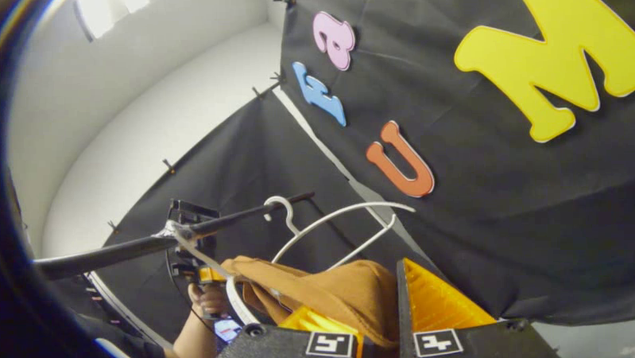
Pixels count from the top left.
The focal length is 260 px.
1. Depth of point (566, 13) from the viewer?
Along the camera's viewing axis, point (566, 13) is 156 mm out.
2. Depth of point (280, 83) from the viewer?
Along the camera's viewing axis, point (280, 83) is 1249 mm out.
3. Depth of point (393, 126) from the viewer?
Along the camera's viewing axis, point (393, 126) is 737 mm out.
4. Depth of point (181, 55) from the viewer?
Along the camera's viewing axis, point (181, 55) is 1711 mm out.
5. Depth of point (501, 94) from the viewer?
Along the camera's viewing axis, point (501, 94) is 372 mm out.
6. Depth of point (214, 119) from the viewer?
Along the camera's viewing axis, point (214, 119) is 1606 mm out.
